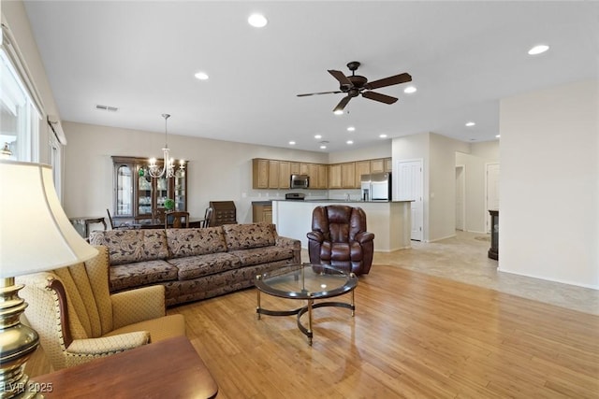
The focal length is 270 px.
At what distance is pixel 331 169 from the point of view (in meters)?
9.57

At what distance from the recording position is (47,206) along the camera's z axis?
28.4 inches

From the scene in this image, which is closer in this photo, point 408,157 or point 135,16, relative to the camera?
point 135,16

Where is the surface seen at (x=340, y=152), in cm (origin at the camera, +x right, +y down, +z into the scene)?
(141, -162, 943)

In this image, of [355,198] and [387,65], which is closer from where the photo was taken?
[387,65]

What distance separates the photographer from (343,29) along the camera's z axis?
2398 millimetres

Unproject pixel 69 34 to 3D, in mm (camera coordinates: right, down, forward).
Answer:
(-2093, -1509, 2486)

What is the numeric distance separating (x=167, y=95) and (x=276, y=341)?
12.0 feet

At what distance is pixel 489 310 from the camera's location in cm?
286

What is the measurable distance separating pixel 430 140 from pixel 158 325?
6.58 m

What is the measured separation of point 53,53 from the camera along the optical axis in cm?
281

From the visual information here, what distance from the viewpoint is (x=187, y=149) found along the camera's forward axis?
6.66m

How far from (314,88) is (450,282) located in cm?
325

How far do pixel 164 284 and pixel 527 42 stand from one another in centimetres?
435

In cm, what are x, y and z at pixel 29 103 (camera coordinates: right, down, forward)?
(-260, -93, 263)

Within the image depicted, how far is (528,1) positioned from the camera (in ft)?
6.76

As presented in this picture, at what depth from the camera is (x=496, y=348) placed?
218cm

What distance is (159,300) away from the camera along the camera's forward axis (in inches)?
77.4

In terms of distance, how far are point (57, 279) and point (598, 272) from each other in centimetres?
543

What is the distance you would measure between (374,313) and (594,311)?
2.29 m

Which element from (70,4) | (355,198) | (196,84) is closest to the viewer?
(70,4)

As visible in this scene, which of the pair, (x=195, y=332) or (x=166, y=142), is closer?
(x=195, y=332)

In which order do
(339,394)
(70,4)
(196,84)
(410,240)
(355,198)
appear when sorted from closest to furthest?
(339,394) → (70,4) → (196,84) → (410,240) → (355,198)
